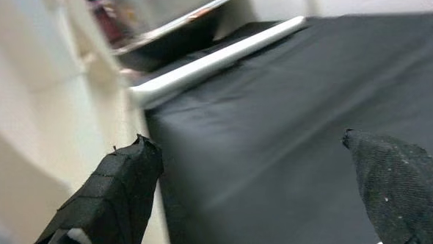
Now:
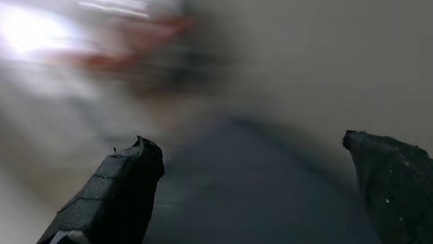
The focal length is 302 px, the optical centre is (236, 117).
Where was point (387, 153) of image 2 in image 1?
on the gripper
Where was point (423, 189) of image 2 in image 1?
on the gripper
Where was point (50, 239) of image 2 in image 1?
on the gripper
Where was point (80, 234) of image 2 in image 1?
on the gripper
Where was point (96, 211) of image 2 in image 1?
on the gripper
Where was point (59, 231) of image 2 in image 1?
on the gripper
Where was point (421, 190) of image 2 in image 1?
on the gripper
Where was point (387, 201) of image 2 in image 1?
on the gripper
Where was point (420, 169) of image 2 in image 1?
on the gripper
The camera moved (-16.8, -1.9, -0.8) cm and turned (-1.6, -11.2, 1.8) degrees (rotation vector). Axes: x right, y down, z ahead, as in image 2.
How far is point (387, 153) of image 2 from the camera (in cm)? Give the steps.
In image 1: it moves with the camera, so can't triangulate
Depth ≈ 8.2 cm
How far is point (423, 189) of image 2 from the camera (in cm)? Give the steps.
In image 1: it moves with the camera, so can't triangulate
Depth ≈ 6.8 cm
